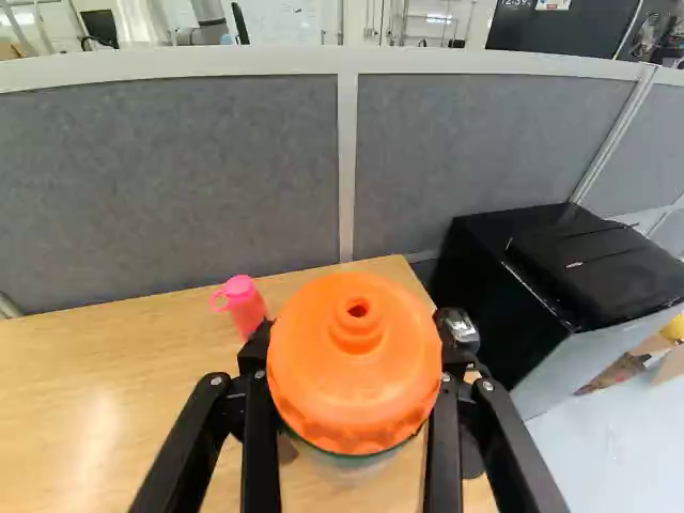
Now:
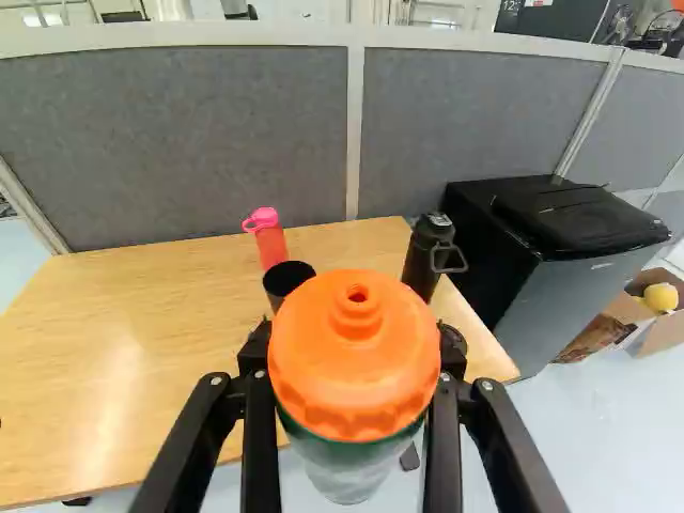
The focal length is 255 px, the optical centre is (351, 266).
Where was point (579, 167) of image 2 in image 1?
[597, 191]
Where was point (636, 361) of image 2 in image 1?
[651, 390]
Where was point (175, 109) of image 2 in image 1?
[125, 155]
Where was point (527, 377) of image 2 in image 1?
[540, 414]
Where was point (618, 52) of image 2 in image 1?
[649, 71]
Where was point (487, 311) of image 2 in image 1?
[501, 368]
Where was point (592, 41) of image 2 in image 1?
[618, 56]
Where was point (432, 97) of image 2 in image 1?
[438, 127]
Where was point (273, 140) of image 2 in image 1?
[249, 183]
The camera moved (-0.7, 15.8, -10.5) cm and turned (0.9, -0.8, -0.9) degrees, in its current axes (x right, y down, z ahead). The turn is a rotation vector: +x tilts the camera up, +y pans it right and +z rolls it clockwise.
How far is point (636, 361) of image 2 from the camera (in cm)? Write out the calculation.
Match in image 1: (651, 390)
Lens distortion: too large to triangulate
Estimated depth ≈ 121.5 cm
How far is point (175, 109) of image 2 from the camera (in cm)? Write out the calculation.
Match in image 1: (125, 155)
Lens distortion: small
With the camera's turn undone = (125, 155) rotated by (-0.9, 0.8, 0.9) degrees = (134, 158)
Shift in y = 158 − 109 = 49 px
Pixels from centre = 158 − 266 = -108 px
Depth = (focal length × move down − pixels from centre × move ahead) ÷ shift = (255 × 15.8 − (-108) × (-10.5)) ÷ 49 = (4029 − 1134) ÷ 49 = 2895 ÷ 49 = 59.1 cm
